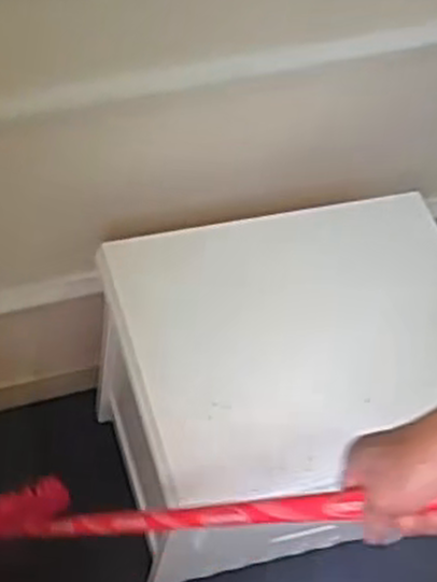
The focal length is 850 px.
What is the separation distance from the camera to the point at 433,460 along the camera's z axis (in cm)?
53.7

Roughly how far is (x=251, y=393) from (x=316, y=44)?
42.3 centimetres

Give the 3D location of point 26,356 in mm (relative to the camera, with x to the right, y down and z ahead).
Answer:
(-322, 110, 1401)

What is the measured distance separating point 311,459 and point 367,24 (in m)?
0.520

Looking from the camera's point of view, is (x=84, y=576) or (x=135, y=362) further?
(x=84, y=576)

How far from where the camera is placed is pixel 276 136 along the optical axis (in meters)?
1.193

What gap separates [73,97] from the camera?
100.3 centimetres

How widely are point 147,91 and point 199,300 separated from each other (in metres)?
0.260

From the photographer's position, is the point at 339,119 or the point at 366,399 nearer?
the point at 366,399

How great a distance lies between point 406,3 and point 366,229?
0.904 ft

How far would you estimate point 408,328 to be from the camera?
1121 millimetres

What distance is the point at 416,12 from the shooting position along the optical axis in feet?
3.601

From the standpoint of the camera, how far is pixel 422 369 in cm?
109.3

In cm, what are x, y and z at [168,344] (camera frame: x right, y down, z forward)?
(-6.3, 6.8, 106.2)

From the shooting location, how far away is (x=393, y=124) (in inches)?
50.31

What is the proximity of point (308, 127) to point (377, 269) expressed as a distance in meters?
0.216

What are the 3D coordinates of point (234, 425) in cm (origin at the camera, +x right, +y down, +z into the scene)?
(1.8, 16.4, 102.8)

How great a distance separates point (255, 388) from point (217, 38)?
0.410 metres

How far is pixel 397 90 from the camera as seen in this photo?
1.213m

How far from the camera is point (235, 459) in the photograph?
3.288ft
